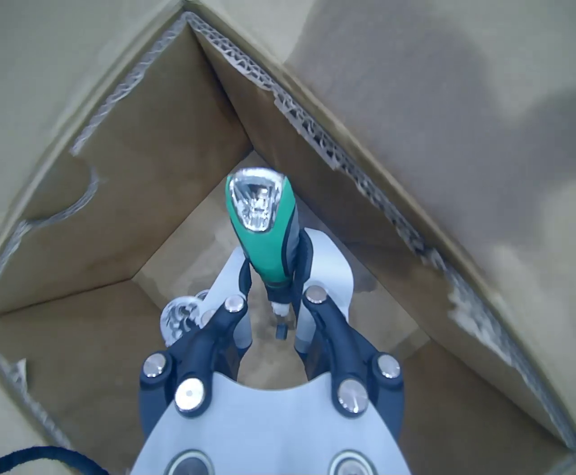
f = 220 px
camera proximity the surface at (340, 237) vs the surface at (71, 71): The surface at (71, 71).
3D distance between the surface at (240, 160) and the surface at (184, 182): 7.2 cm.
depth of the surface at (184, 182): 19.6 cm.
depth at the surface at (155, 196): 17.8 cm.
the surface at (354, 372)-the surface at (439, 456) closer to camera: The surface at (354, 372).
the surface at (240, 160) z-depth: 24.2 cm.
